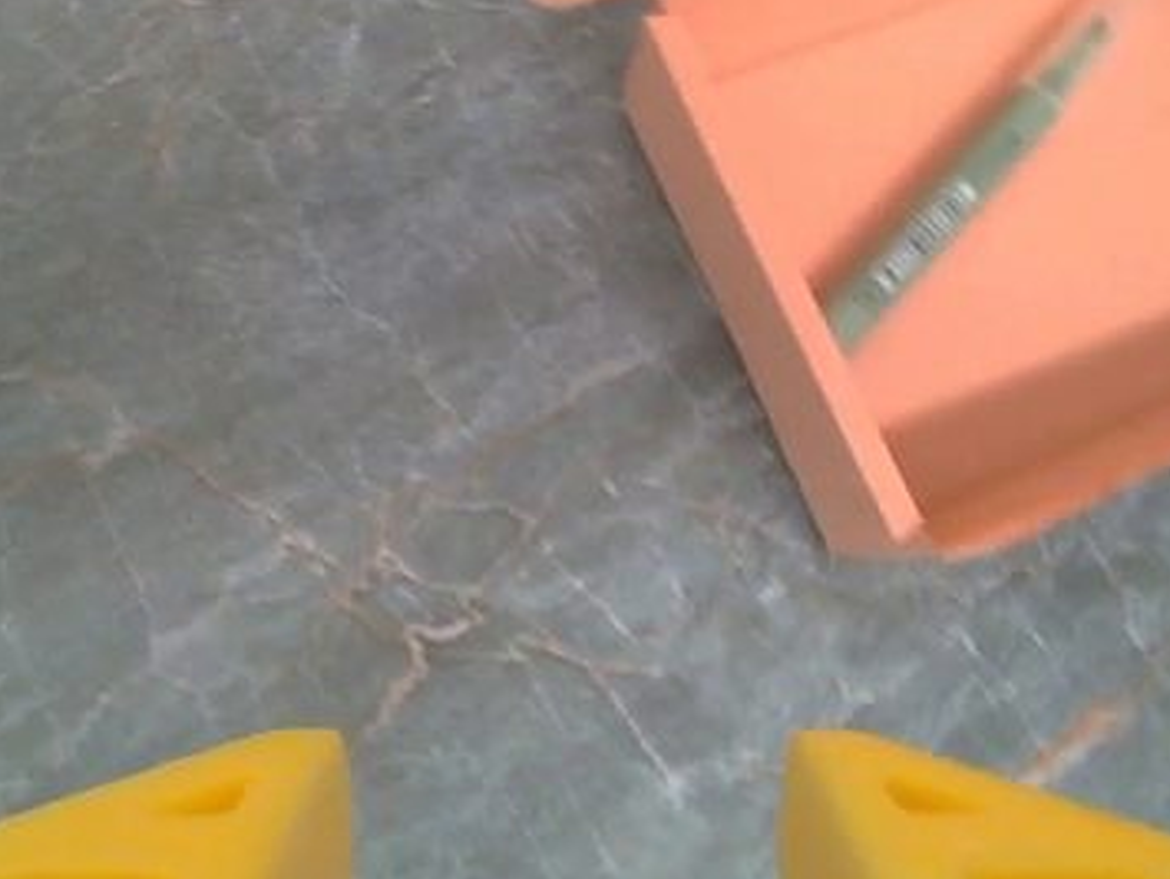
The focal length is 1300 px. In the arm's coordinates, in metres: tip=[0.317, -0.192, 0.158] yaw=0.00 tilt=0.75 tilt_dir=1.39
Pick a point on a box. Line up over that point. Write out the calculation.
Box: pixel (1158, 292)
Where the gripper would land: (444, 736)
Gap right in the image ≈ 0.149 m
Gap up in the image ≈ 0.086 m
Image right, in the arm's axes = (cos(yaw), sin(yaw)) = (cos(0.00), sin(0.00)) = (1.000, 0.000)
Image up, in the arm's axes = (-sin(yaw), cos(yaw)) = (0.000, 1.000)
Move = gap right × image right + gap up × image up = 0.149 × (1.000, 0.000) + 0.086 × (0.000, 1.000) = (0.149, 0.086) m
New position = tip + move = (0.317, -0.192) + (0.149, 0.086) = (0.466, -0.106) m
Length of the move = √(0.149² + 0.086²) = 0.172 m
Lined up before the move (within 0.02 m)? 0.172 ≥ 0.02, so no
